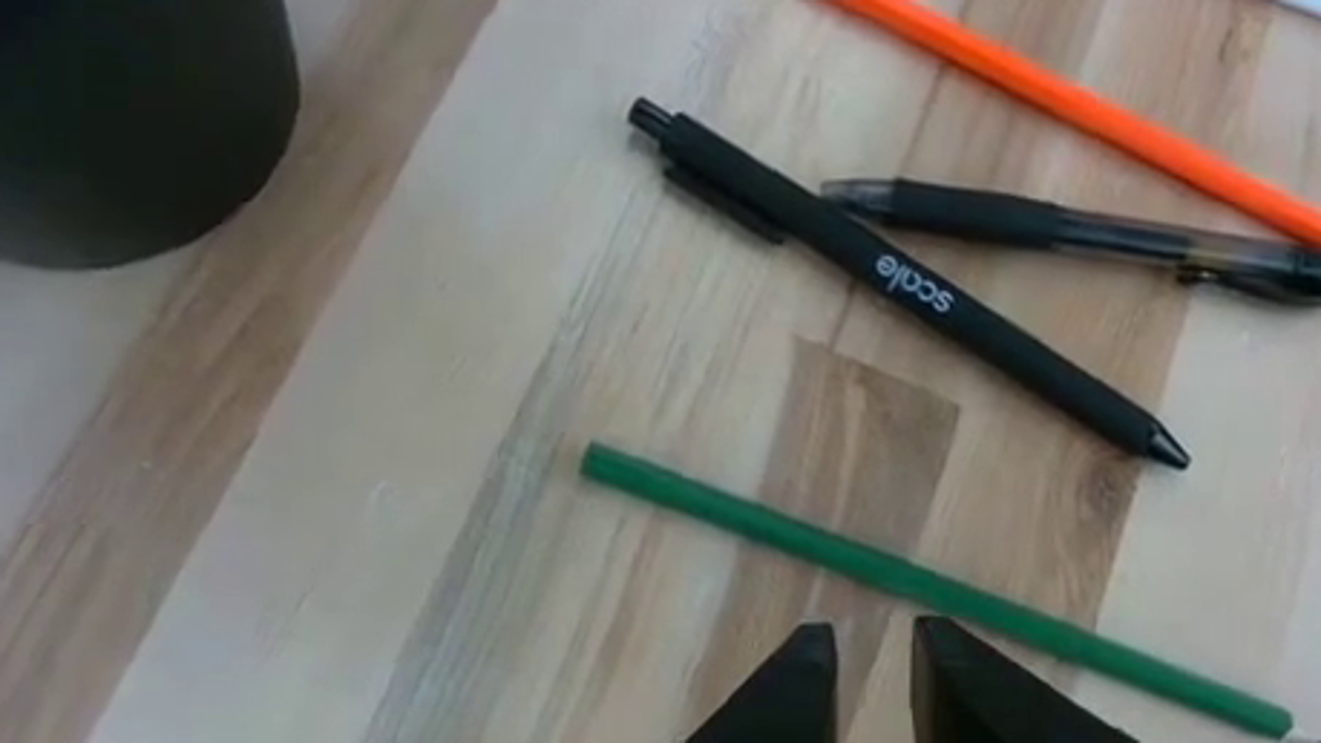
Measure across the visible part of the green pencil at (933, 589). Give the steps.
Actual size ≈ 16.4 cm
Endpoints: (586, 457), (1293, 727)
Size in the image = sqrt((1293 - 586)^2 + (727 - 457)^2) = 757 px
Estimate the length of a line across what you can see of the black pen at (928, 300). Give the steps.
Actual size ≈ 14.6 cm
Endpoints: (631, 120), (1189, 459)
Size in the image = sqrt((1189 - 631)^2 + (459 - 120)^2) = 653 px
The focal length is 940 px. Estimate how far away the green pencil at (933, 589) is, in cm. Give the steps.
Depth = focal length * actual size / size in the image = 940 * 16.4 / 757 = 20.4 cm
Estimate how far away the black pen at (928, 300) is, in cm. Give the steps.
Depth = focal length * actual size / size in the image = 940 * 14.6 / 653 = 21.0 cm
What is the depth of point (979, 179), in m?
0.22
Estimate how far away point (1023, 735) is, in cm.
7.5
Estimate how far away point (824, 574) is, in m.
0.20
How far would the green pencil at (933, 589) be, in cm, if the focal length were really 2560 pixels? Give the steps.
Depth = focal length * actual size / size in the image = 2560 * 16.4 / 757 = 55.5 cm
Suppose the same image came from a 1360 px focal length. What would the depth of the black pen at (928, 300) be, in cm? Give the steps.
Depth = focal length * actual size / size in the image = 1360 * 14.6 / 653 = 30.4 cm
